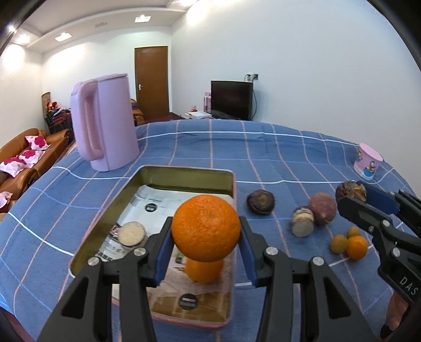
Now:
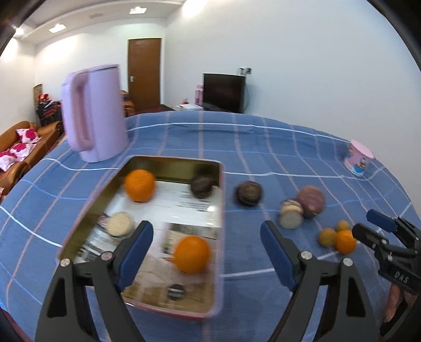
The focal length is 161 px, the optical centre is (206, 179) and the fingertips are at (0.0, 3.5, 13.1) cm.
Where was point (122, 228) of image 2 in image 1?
[134, 238]
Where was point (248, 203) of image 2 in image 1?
[260, 212]
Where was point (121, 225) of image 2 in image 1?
[133, 235]
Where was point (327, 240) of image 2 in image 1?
[338, 247]
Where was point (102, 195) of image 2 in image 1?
[113, 204]
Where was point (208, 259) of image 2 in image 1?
[221, 269]
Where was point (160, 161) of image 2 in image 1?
[172, 171]
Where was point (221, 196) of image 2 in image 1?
[233, 205]
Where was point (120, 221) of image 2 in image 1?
[131, 231]
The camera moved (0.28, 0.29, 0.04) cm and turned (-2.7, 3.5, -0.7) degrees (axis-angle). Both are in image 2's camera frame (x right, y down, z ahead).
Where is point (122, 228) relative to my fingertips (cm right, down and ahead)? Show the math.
In image 1: (134, 238)
Lens distortion: too large to triangulate
Depth ≈ 14.7 cm
Right of the camera ≈ -8.7 cm
Down from the camera ≈ 5.1 cm
From the fingertips = (right, down, depth) - fingertips = (-8.7, 5.1, 14.7) - (0.0, 3.5, 13.1) = (-8.7, 1.6, 1.6) cm
Would closing now pinch that exact spot? no
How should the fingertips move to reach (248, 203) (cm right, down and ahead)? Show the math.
In image 1: (260, 212)
Lens distortion: small
Without the rotation = (260, 212) rotated by (2.7, -3.5, 0.7) degrees = (249, 204)
Parallax in x = 249 - 248 = 1 px, too small to triangulate
Depth ≈ 22.1 cm
Right of the camera ≈ 6.0 cm
Down from the camera ≈ 3.3 cm
From the fingertips = (right, down, depth) - fingertips = (6.0, 3.3, 22.1) - (0.0, 3.5, 13.1) = (6.0, -0.2, 9.0) cm
Would closing now pinch that exact spot? no
